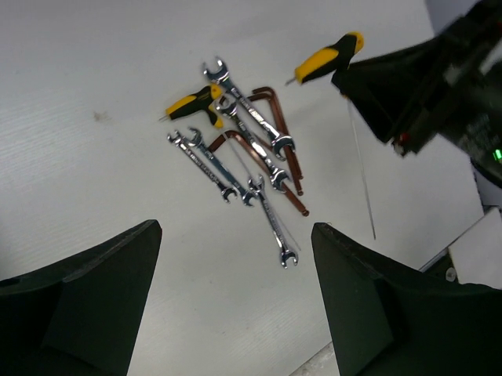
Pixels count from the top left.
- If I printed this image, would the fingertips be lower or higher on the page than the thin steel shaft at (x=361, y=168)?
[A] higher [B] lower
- B
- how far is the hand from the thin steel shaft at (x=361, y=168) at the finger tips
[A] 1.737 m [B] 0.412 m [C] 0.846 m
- B
